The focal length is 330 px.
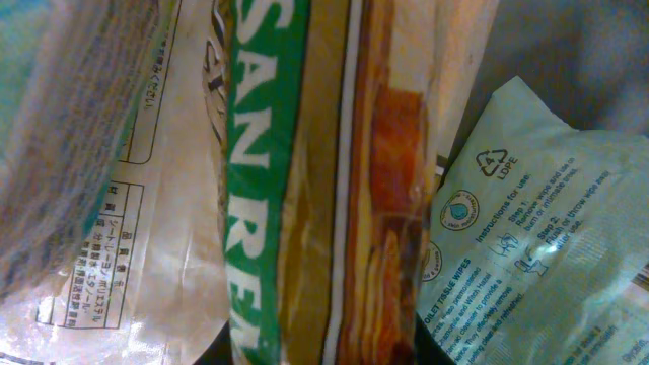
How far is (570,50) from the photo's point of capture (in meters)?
0.136

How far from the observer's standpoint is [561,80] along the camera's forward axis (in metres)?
0.138

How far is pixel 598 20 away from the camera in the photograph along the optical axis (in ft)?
0.439

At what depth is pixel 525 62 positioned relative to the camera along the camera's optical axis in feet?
0.450

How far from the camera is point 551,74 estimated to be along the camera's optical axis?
0.452ft

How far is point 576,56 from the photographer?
0.136m

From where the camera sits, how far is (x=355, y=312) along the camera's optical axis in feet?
0.202

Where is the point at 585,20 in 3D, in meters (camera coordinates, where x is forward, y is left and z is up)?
(0.134, -0.107, 0.067)

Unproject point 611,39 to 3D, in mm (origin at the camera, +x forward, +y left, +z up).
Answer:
(135, -118, 60)

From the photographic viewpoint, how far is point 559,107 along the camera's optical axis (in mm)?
139

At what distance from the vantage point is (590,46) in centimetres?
13.6

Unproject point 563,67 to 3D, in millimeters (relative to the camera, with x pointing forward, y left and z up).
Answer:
(137, -100, 49)
